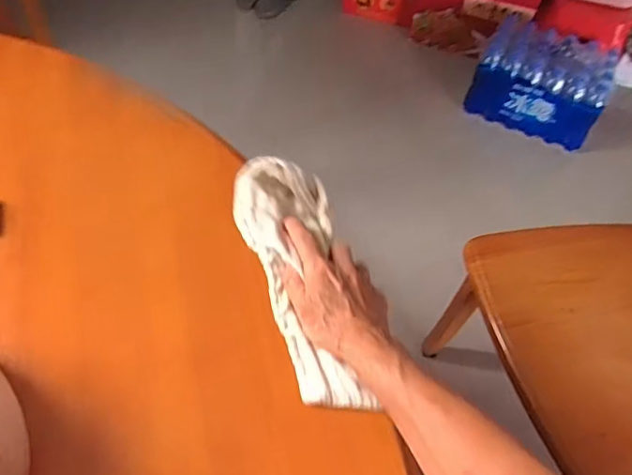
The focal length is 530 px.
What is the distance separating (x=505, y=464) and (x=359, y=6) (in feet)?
6.157

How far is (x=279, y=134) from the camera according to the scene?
2215 mm

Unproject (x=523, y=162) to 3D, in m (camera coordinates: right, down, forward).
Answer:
(0.639, -0.229, 1.633)

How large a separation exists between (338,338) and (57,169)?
0.332 metres

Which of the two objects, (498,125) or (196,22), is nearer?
(498,125)

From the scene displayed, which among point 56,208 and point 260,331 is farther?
point 56,208

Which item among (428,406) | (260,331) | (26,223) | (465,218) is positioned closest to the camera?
(428,406)

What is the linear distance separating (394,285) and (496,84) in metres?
0.891

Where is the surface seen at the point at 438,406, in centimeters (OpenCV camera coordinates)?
(7.7, 10.6, 33.4)

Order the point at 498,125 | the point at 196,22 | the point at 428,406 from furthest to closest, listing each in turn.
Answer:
1. the point at 196,22
2. the point at 498,125
3. the point at 428,406

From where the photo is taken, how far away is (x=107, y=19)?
1.950 meters

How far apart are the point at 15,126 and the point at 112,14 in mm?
1612

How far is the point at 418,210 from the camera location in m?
1.963

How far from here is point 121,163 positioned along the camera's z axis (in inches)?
21.13

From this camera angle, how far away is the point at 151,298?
45.7cm

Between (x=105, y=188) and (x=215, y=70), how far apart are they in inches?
68.13

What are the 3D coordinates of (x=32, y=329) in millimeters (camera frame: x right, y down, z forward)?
(-230, 75, 430)

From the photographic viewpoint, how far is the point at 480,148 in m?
1.699

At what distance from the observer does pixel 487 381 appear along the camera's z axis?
1.119m

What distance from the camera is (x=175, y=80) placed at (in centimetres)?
213.1

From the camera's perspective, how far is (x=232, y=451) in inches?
15.24

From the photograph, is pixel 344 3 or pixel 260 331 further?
pixel 344 3

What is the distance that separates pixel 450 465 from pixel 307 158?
194.7 cm
